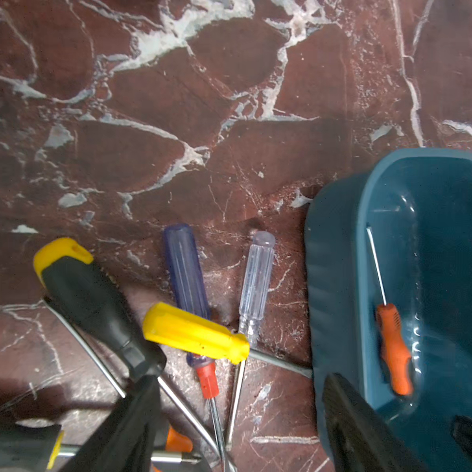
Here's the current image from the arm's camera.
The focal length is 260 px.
Which one is closer to the fingertips here, the yellow screwdriver at (174, 328) or the orange screwdriver at (395, 353)? the yellow screwdriver
